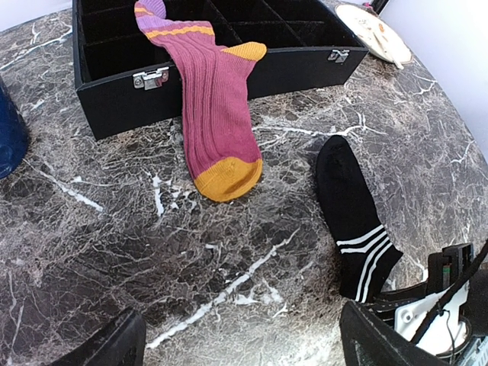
Measured left/right from the fingertips, the dark blue cup sits 22cm left.
Horizontally, the sock at <368, 253> is offset from the gripper to the right.
The side-to-side move that centers the gripper on the black divided box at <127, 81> is 9cm left.
Along where the gripper points, the separation between its tips and the black divided box is 14cm.
